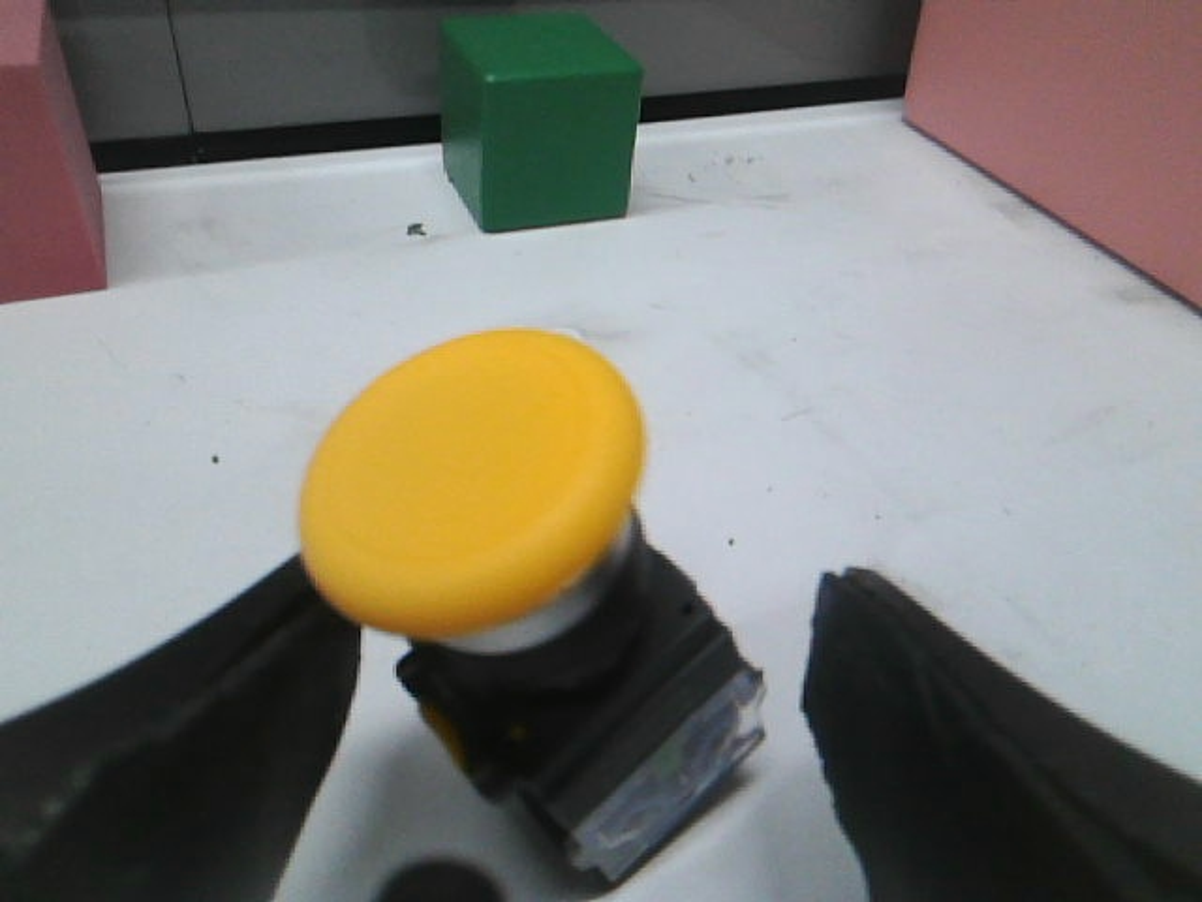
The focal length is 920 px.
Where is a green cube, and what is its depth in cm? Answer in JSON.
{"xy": [539, 89], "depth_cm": 25.6}
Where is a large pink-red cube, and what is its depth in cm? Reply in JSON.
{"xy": [51, 224], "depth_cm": 22.5}
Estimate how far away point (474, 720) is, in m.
0.119
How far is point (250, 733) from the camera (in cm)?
8.9
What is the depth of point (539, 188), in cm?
27.6
